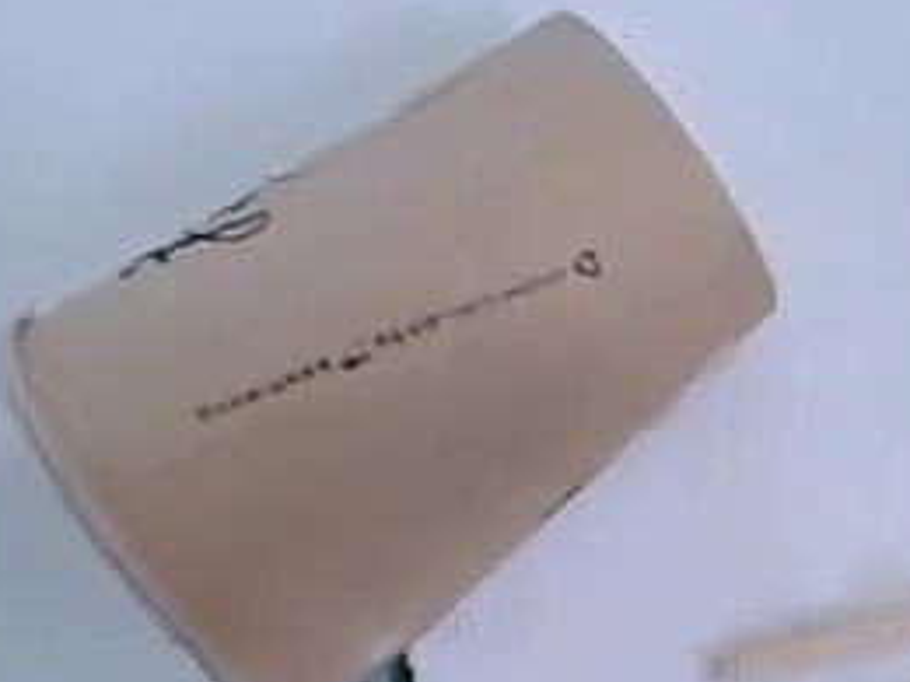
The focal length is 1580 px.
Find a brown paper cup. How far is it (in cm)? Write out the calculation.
Position in the image: (393, 347)
Opposite edges: (102, 547), (724, 182)
Apparent span = √((724 - 102)² + (547 - 182)²) = 721 px
Actual span ≈ 8.6 cm
Distance = focal length × actual span / apparent span = 1580 × 8.6 / 721 = 18.8 cm
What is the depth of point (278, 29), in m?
0.255
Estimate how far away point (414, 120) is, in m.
0.198
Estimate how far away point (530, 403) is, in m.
0.192
